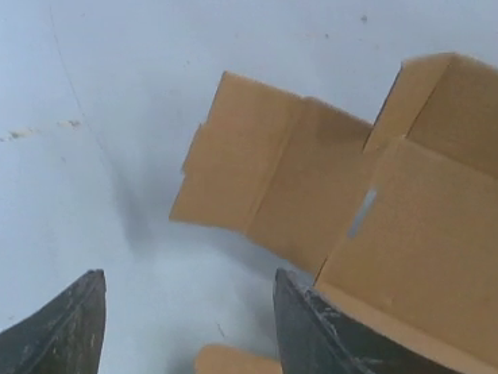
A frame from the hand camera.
Quick one: is the sheet located at <460, 222> leftward of the tool tip? True or false? false
Would the hand remain short of the sheet located at <460, 222> following a 5.2 cm forward move along its axis? True or false? true
